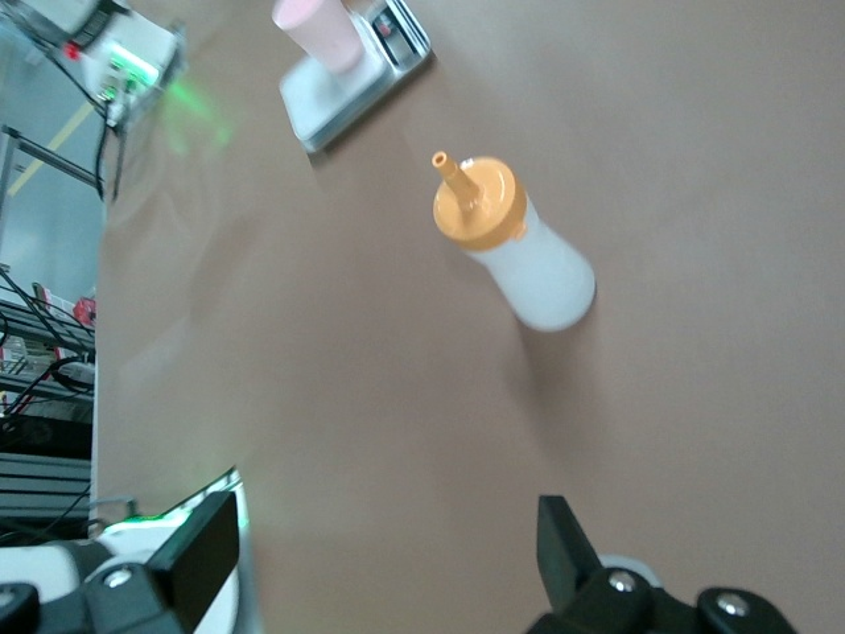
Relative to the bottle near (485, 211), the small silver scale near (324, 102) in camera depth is farther.
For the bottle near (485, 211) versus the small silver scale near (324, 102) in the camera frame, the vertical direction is down.
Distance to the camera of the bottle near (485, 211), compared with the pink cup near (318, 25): closer.
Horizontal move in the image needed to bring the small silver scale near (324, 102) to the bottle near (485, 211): right.
